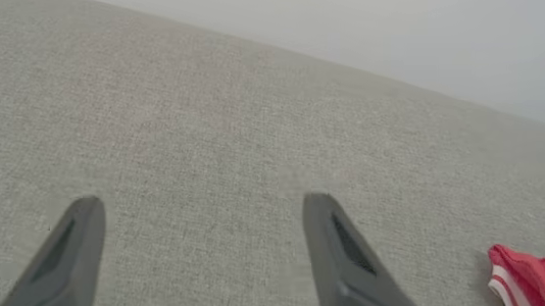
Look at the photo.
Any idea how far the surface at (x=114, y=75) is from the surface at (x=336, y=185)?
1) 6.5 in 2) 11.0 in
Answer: 1
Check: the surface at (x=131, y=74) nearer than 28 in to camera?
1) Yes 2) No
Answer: 1
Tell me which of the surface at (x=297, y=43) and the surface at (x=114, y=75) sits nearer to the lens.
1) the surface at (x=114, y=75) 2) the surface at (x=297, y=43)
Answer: 1
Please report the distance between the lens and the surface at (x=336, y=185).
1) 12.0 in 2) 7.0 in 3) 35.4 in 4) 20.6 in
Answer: 1
